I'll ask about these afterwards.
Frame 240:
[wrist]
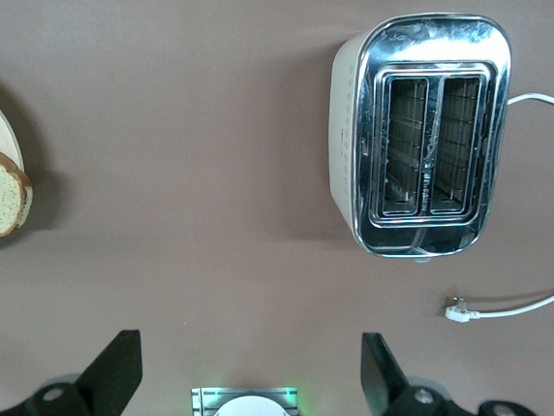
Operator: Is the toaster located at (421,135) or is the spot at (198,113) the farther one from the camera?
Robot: My answer is the spot at (198,113).
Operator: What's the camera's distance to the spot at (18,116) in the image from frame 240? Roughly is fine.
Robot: I'd say 21 inches.
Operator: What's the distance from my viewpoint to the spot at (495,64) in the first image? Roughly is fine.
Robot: The depth is 14 inches.
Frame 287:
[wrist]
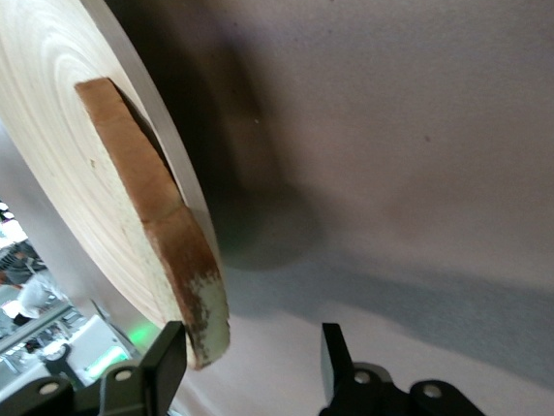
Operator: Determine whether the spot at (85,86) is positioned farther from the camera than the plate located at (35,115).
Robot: no
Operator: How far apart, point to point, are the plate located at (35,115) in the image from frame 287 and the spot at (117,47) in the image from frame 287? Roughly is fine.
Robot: Around 9 inches.
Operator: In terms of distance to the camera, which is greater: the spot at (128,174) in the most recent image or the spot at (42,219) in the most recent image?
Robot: The spot at (42,219) in the most recent image, it's more distant.
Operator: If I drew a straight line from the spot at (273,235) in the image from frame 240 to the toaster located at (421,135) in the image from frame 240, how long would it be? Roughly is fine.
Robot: Straight line: 11 inches.
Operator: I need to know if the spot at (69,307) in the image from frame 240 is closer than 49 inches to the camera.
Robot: yes
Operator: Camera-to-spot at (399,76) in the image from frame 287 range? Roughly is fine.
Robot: Estimated at 4 inches.
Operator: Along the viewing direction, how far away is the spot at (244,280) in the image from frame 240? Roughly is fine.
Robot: Roughly 25 inches from the viewpoint.
